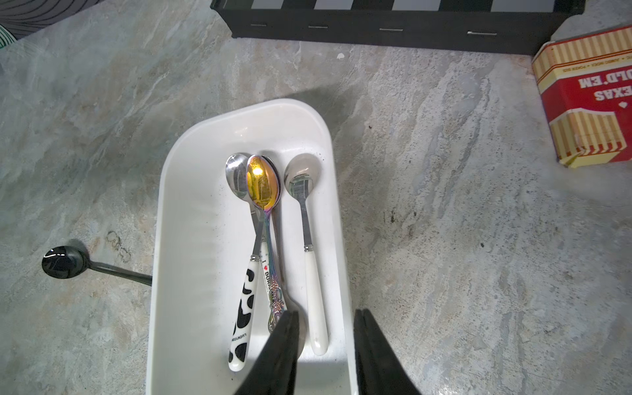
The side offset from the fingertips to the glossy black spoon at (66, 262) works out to 0.325 meters left.
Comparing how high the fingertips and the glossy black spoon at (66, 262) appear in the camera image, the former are lower.
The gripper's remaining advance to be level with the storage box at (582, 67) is 0.131 meters.
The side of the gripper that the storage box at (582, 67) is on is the right.
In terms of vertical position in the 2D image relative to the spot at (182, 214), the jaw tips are further down.
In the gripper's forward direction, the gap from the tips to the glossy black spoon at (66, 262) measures 0.152 meters.
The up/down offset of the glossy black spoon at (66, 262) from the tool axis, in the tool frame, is 0.110 meters down.
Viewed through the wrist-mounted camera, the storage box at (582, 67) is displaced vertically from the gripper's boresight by 0.094 meters up.
